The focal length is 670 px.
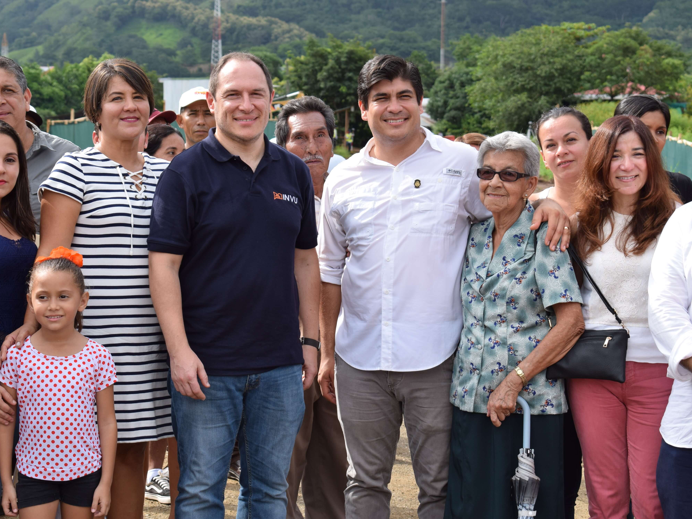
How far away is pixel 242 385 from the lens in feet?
8.78

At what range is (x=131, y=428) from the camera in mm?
2755

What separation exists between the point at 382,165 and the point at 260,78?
0.76m

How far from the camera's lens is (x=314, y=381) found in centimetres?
372

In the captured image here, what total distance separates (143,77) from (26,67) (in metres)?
51.9

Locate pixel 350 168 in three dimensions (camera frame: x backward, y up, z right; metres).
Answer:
(-3.31, 0.45, 0.02)

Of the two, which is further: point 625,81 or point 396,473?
point 625,81

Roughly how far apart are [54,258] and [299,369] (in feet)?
3.52

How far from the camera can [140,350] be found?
275 centimetres

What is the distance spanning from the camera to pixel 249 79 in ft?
8.85

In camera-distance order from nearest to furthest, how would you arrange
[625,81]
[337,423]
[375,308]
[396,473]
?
[375,308] < [337,423] < [396,473] < [625,81]

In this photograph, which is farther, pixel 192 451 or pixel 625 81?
pixel 625 81

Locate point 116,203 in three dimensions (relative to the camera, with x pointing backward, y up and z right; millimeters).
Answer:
(-2703, 228, -929)

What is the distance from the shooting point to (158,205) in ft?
8.41

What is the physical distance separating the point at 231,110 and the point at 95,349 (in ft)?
3.57

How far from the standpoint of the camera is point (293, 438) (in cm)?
284

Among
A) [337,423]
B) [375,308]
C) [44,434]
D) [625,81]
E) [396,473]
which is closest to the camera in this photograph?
[44,434]

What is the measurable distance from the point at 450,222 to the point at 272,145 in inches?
34.7

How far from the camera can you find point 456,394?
2.95 metres

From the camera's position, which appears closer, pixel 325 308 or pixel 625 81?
pixel 325 308

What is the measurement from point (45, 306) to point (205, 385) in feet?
2.24

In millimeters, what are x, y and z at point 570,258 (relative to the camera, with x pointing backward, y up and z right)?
(-2953, 3, 982)

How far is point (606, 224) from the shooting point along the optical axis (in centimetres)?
297
